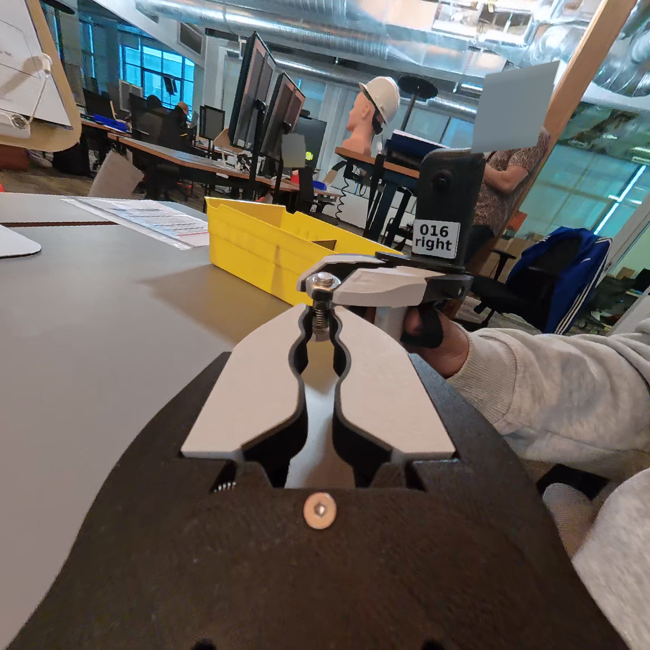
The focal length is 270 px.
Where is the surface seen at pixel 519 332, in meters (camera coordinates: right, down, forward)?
(0.190, 0.008, 0.265)

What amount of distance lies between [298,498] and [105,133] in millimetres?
5014

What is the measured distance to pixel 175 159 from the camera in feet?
6.235

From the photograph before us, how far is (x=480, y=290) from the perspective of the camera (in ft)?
6.626

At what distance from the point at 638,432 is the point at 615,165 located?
668.9 cm

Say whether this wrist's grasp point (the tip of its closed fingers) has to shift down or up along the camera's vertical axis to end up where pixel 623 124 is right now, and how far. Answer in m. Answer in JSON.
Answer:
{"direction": "up", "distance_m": 2.672}

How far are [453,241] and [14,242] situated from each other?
503 mm

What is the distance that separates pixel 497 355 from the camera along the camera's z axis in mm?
242

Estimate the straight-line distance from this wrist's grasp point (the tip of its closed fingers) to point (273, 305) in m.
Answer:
0.267

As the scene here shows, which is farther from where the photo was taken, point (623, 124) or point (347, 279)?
point (623, 124)

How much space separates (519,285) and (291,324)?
262.7cm

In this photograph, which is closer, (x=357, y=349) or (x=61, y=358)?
(x=357, y=349)

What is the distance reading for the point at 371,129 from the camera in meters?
1.554

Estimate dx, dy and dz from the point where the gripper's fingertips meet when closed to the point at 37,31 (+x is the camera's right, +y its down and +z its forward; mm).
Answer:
(-304, -302, 145)

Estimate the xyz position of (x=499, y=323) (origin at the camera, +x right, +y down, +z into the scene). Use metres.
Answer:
(2.062, -0.018, 3.229)

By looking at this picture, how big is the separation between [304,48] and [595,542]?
6.541m

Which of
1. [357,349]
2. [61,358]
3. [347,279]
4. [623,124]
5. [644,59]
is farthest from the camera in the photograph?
[623,124]

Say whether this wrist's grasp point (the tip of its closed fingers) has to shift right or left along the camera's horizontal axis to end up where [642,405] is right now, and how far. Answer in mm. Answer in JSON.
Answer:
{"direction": "right", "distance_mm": 267}

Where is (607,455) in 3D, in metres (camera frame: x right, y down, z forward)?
(0.244, 0.113, 0.236)

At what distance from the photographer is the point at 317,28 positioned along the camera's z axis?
4.108m

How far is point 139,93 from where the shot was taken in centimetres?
328.4

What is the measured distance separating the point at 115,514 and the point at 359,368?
0.218 ft

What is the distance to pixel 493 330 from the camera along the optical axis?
26.8 centimetres

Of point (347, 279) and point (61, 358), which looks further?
point (61, 358)

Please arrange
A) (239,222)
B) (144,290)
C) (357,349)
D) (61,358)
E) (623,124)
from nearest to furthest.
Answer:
(357,349) < (61,358) < (144,290) < (239,222) < (623,124)

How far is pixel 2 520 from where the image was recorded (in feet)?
0.420

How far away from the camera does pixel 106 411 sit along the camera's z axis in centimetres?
18.9
